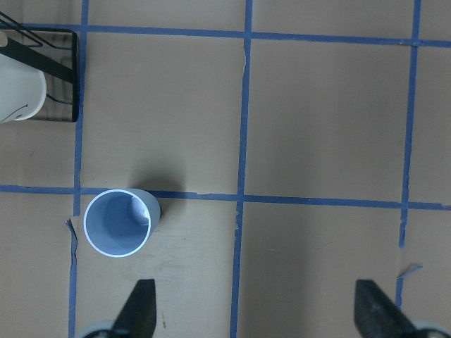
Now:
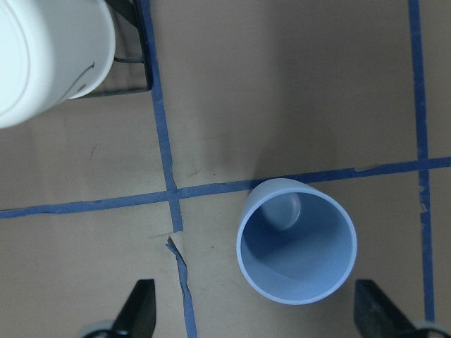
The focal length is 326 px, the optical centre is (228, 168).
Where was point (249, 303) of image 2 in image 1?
[115, 271]
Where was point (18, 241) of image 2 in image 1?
out of view
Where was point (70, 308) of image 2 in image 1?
out of view
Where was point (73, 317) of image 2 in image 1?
out of view
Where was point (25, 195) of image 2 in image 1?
out of view
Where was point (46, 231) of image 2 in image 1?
out of view
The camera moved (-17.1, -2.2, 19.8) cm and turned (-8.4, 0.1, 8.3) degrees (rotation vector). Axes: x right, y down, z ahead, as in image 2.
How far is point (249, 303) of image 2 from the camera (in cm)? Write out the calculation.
Match in image 1: (115, 271)
Lens distortion: small
With the camera's turn undone = (115, 271) rotated by (8.4, -0.1, -8.3) degrees = (131, 235)
Disparity in x = 131 - 249 = -118 px
Pixels from centre = 131 - 228 = -97 px
Depth = (focal length * move right - pixels from centre * move ahead) / disparity = (326 * (-17.1) - (-97) * 19.8) / (-118) = (-5574.6 - (-1920.6)) / (-118) = -3654 / (-118) = 31.0 cm
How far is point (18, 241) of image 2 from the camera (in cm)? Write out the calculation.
Match in image 1: out of view, so can't triangulate
Estimated depth ≈ 29.4 cm
